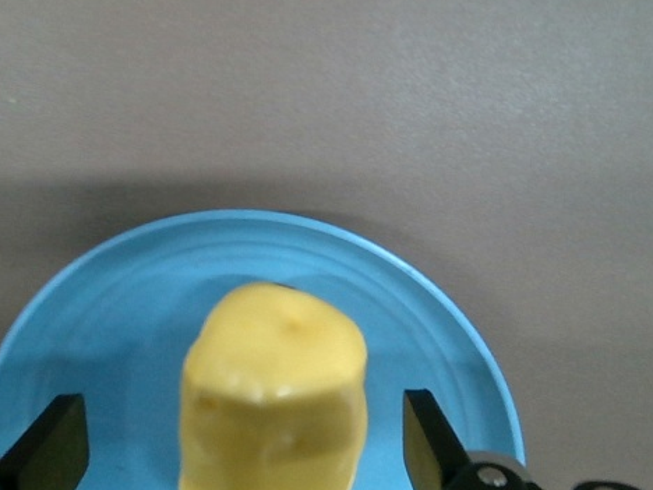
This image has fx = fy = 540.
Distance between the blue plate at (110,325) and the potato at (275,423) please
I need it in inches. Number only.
3.2
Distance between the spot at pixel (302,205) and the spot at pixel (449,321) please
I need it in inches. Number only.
2.6
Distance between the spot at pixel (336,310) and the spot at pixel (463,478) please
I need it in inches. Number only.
3.0
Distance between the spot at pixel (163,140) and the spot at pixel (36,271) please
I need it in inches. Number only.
2.9
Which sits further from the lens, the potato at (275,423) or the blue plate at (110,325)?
blue plate
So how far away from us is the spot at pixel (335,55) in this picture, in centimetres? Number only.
19.1
